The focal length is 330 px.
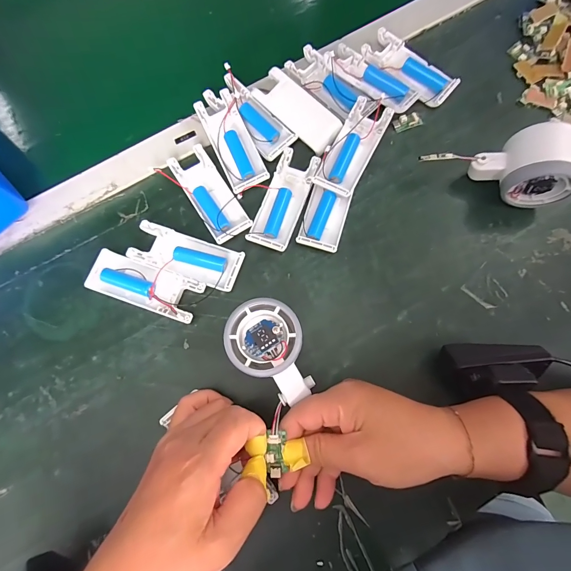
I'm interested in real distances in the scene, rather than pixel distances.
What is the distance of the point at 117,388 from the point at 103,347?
1.55 inches

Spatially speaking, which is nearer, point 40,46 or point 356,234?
point 356,234

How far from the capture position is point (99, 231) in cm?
32.2

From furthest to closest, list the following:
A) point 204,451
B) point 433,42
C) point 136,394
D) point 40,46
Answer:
point 40,46 > point 433,42 > point 136,394 > point 204,451

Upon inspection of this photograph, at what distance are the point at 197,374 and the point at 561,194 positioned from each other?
1.188 ft

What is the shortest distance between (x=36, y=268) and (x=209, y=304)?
17.2cm

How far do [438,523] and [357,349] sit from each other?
144 millimetres

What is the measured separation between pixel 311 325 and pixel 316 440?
3.87 inches

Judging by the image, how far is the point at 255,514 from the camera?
0.199m

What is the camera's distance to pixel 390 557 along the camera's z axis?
249mm

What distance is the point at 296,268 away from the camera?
1.021ft

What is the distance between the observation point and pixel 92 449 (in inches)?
10.74

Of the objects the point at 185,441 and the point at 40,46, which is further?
the point at 40,46

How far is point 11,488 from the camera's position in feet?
0.880

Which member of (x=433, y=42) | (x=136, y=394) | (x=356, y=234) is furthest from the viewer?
(x=433, y=42)

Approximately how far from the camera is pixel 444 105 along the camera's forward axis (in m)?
0.349

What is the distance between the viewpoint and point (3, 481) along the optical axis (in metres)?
0.269

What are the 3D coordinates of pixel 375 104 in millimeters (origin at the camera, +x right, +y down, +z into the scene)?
(93, -187, 337)

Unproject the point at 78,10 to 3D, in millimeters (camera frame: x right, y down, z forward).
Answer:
(-392, -522, 616)

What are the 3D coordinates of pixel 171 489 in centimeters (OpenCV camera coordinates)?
(-6.7, 11.9, 19.0)

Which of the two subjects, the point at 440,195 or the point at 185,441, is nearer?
the point at 185,441

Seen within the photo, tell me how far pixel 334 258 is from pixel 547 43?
339 millimetres

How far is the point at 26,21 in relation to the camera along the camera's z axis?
57.8 centimetres
